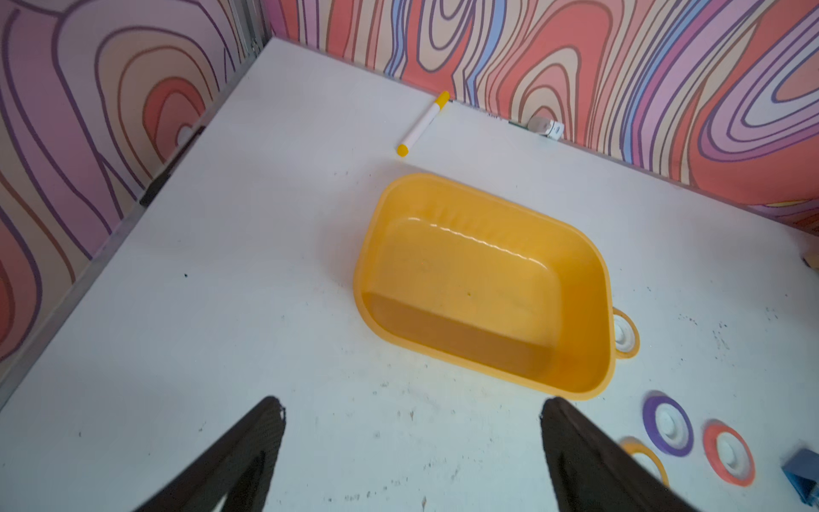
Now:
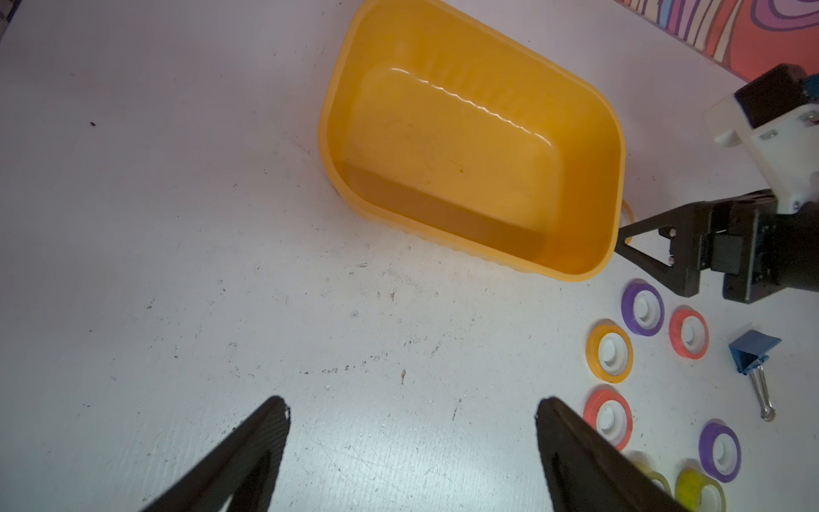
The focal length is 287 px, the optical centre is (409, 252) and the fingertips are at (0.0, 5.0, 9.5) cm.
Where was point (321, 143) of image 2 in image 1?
[354, 279]
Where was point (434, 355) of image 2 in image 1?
[454, 480]
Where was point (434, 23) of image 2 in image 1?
[439, 190]
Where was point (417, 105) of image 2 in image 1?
[429, 243]
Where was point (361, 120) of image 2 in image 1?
[384, 257]
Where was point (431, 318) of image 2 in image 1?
[449, 438]
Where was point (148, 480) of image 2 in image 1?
out of view
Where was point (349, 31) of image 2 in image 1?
[378, 206]
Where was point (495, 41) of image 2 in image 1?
[487, 199]
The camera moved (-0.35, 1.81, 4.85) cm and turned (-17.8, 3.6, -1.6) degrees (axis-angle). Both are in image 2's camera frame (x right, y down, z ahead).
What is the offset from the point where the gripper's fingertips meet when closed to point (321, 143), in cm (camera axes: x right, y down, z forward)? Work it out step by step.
Same point in image 1: (354, 279)
Lens distortion: small, but non-square pixels can throw off triangulation
Depth ≈ 18.2 cm
Right of the camera ≈ -5.6 cm
Down from the camera ≈ -6.4 cm
Offset = (right, down, depth) - fingertips = (-5.6, -6.4, 18.2) - (0.0, 5.0, 9.5) = (-5.6, -11.4, 8.7) cm
Between the fingers? no
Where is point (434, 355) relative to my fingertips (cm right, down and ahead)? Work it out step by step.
Same point in image 1: (454, 480)
Lens distortion: small
Without the rotation = (454, 480) rotated by (17.8, -3.6, 1.6) degrees = (426, 360)
Disparity in x = 426 - 434 = -8 px, too small to triangulate
Depth ≈ 24.9 cm
Right of the camera ≈ 2.2 cm
Down from the camera ≈ 8.4 cm
Offset = (right, down, depth) - fingertips = (2.2, 8.4, 24.9) - (0.0, 5.0, 9.5) = (2.2, 3.4, 15.4) cm
Between the fingers? no
